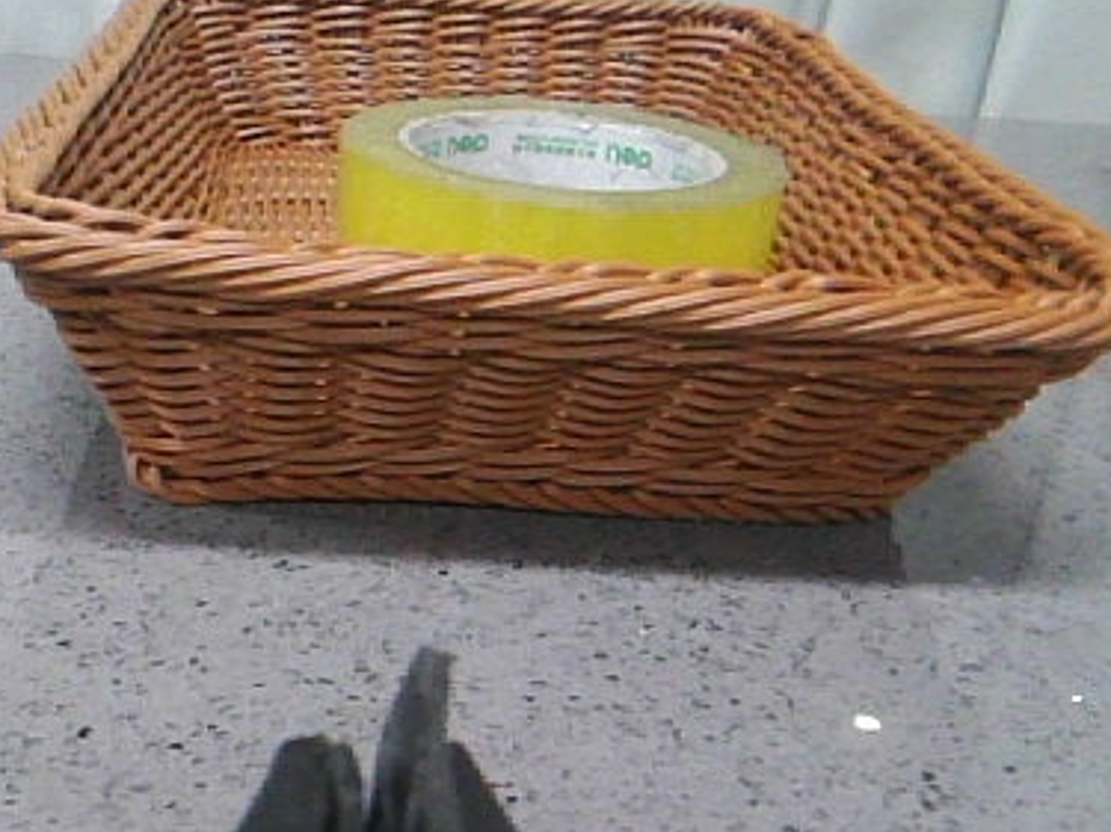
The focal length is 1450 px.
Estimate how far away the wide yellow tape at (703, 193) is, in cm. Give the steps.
Actual span ≈ 10.4 cm
Opposite edges: (338, 167), (782, 192)
Span in pixels = √((782 - 338)² + (192 - 167)²) = 445 px
Depth = focal length · actual span / span in pixels = 1450 · 10.4 / 445 = 33.9 cm
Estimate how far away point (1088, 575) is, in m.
0.311
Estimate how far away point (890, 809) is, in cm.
23.7
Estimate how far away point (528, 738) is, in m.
0.248
